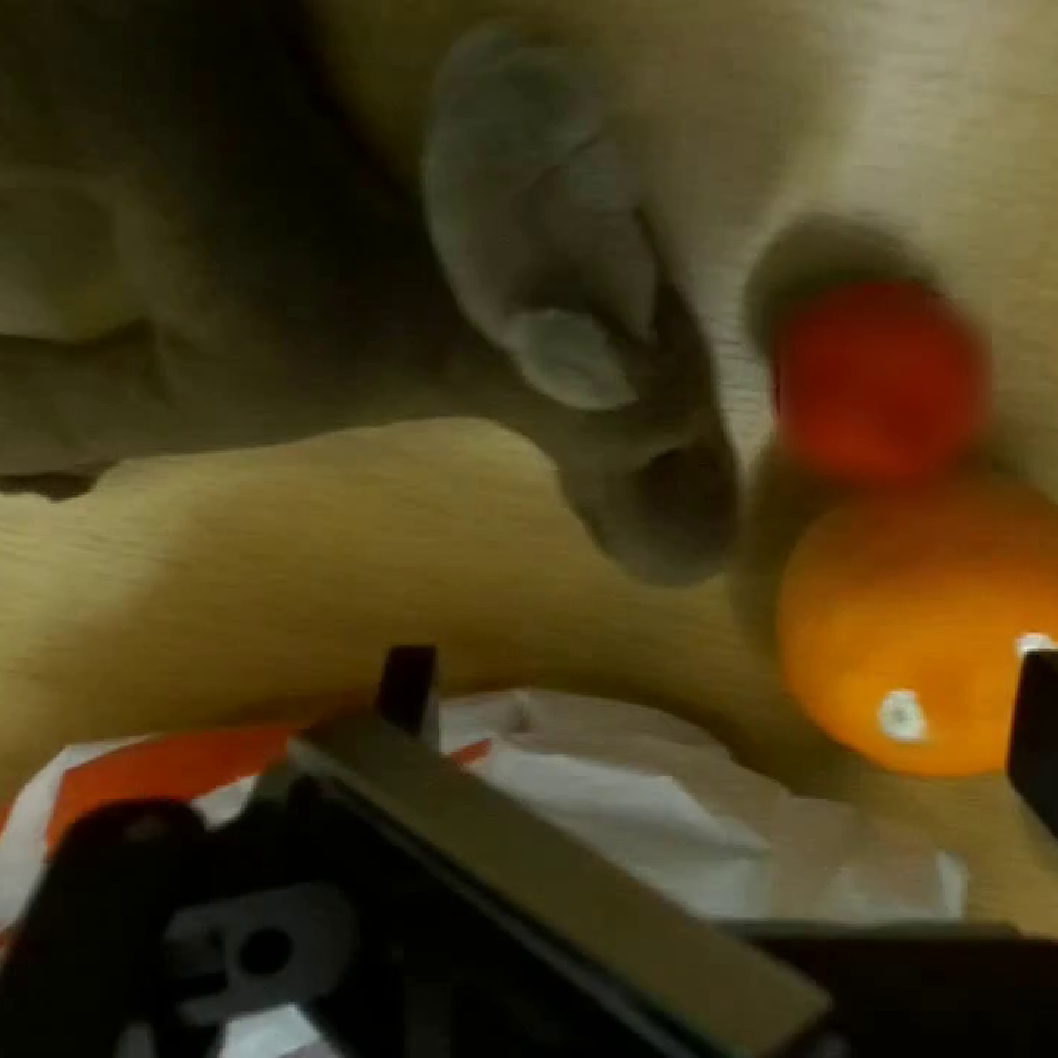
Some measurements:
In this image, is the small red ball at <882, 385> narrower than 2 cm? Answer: No
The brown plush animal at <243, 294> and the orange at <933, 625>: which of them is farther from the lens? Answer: The orange is further.
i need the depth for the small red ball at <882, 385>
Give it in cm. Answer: About 21.9 cm.
